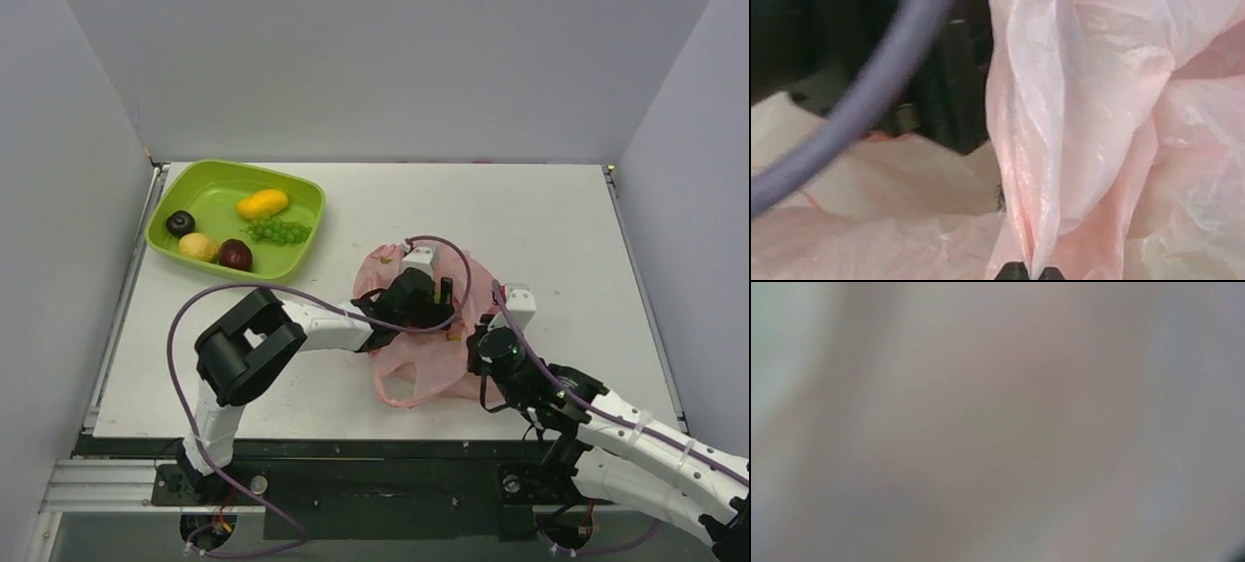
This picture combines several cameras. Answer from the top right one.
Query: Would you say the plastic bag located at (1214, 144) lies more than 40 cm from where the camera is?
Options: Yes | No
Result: No
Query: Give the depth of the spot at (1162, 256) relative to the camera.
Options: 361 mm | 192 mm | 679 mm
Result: 192 mm
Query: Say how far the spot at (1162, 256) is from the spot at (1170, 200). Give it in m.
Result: 0.018 m
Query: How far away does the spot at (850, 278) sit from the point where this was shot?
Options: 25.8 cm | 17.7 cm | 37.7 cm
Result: 25.8 cm
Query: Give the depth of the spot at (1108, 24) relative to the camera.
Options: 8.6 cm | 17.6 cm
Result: 17.6 cm
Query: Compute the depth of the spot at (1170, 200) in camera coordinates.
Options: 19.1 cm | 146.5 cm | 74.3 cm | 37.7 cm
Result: 19.1 cm
